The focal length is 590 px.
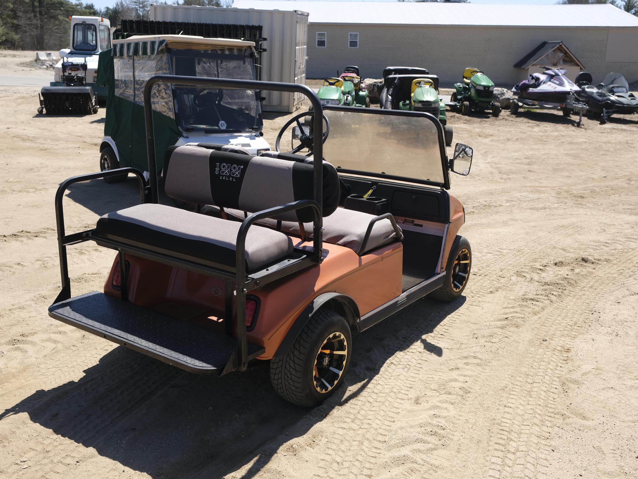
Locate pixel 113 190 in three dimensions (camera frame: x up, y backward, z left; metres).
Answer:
(0.75, -8.94, 3.15)

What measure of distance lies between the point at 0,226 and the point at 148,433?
476 cm

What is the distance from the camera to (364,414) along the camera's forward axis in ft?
11.7

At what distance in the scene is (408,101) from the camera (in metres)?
16.3

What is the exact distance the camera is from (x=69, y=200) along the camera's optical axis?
8344mm

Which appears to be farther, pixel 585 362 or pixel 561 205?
pixel 561 205

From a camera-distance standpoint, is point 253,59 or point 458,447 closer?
point 458,447

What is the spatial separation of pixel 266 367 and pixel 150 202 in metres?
1.48

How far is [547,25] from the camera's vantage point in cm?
2997

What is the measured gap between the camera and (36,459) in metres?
3.01

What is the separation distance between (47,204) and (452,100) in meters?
15.7

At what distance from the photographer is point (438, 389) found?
3902mm

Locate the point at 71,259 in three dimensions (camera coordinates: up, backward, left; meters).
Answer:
(-0.20, -5.95, 2.53)

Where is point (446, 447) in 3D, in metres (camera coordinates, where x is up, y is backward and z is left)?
(-1.16, -3.30, -0.71)

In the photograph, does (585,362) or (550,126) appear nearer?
(585,362)

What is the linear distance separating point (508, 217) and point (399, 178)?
145 inches

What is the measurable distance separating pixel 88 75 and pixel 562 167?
13.3 metres

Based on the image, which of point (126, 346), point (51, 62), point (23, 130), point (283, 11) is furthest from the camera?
point (51, 62)

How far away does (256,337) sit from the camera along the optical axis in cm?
318

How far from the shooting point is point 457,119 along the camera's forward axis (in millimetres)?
18142

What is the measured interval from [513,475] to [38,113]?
15732 mm

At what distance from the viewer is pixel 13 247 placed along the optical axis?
20.4 feet

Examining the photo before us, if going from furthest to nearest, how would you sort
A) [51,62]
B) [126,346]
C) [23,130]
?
[51,62] > [23,130] > [126,346]
